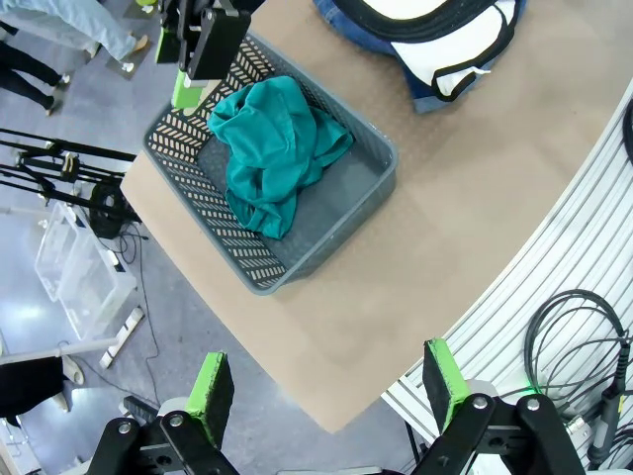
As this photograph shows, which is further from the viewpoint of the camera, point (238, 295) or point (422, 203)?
point (238, 295)

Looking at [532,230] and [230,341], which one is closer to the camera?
[532,230]

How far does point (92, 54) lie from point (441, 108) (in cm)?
256.8

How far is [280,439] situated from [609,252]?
1.428 metres

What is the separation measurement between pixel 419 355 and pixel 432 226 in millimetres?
175

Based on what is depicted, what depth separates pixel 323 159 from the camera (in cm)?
48.4

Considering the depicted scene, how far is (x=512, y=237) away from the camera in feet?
1.387

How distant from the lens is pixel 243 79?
50.8 centimetres

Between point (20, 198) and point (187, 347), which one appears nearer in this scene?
point (187, 347)

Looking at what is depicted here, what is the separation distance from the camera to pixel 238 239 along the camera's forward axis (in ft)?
1.514

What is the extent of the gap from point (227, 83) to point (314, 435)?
1377mm

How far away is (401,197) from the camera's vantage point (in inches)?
18.55

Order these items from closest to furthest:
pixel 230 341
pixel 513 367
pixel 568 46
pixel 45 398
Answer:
pixel 568 46
pixel 513 367
pixel 230 341
pixel 45 398

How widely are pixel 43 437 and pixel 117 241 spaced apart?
6.849 ft

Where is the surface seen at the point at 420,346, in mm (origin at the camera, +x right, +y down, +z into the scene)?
(142, 144, 453)

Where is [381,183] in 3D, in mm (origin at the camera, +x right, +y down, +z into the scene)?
(69, -59, 365)

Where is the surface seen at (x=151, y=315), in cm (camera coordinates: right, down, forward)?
(-82.3, 37.9, 164.7)

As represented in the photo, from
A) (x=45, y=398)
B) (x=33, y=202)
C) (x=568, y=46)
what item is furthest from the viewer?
(x=33, y=202)

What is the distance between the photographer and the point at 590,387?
18.46 inches

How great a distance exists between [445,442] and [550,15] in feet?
2.073

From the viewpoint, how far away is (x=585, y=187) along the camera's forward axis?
502 millimetres

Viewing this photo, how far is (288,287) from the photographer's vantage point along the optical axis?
0.513 m

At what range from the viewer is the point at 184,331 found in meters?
1.580
